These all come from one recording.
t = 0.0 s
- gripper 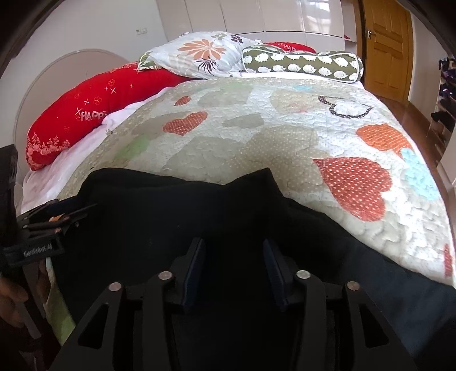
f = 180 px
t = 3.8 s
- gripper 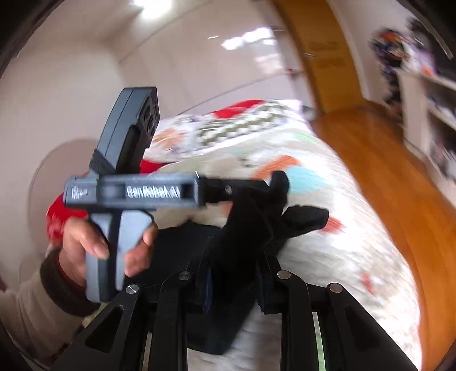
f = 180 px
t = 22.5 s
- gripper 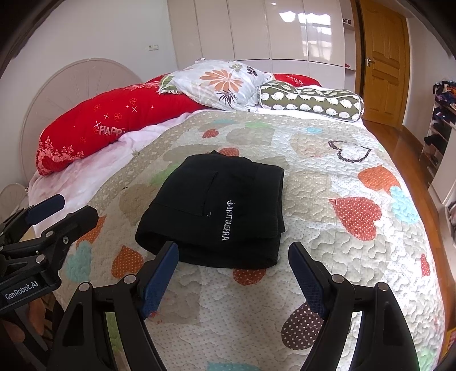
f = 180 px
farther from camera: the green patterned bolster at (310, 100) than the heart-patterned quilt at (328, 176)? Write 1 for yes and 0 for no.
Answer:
1
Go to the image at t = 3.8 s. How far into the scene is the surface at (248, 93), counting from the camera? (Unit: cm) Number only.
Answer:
185.9
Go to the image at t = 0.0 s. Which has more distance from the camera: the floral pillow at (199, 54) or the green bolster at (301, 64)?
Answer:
floral pillow
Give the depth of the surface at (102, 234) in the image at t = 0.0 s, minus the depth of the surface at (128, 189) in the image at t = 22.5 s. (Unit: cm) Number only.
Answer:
-20.4
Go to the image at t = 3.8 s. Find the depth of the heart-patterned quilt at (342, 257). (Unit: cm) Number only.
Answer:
18.0
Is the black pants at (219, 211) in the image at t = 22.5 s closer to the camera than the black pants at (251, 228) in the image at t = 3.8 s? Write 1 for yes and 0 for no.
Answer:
0
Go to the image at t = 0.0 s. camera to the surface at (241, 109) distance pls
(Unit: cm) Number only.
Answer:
29.6
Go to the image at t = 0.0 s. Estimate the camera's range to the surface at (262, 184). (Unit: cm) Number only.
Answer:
13.9
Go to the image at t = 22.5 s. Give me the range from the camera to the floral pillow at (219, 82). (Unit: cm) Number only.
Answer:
60.3
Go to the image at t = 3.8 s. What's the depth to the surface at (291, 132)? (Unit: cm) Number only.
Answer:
54.9
